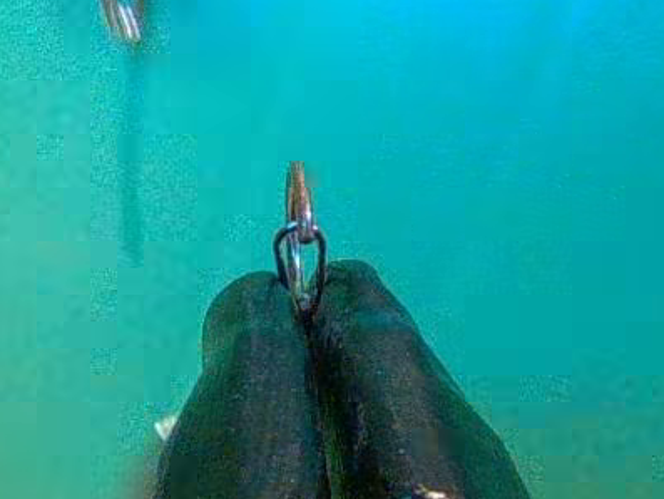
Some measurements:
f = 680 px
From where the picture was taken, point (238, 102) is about 0.16 meters away.
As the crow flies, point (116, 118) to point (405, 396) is 0.12 meters.
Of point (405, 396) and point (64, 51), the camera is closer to point (405, 396).
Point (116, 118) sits 0.16 meters from the camera.
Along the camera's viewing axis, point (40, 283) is 0.18 meters out.
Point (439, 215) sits 0.15 meters from the camera.
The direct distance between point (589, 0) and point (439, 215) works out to 0.05 meters.
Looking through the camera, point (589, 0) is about 0.14 meters away.
